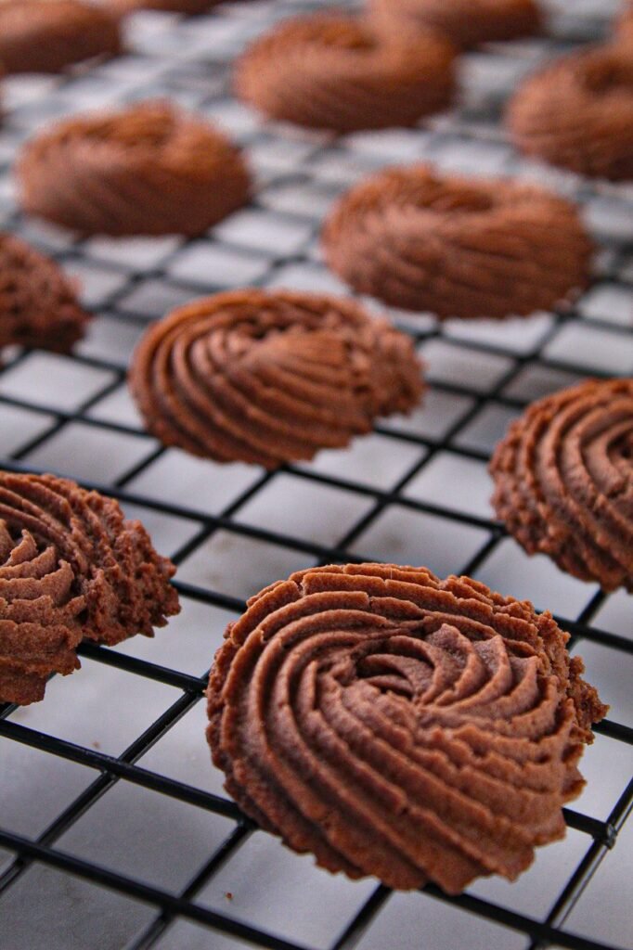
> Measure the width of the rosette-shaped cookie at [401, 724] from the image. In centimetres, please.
4.9
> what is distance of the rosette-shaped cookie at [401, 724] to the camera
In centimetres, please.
26.9
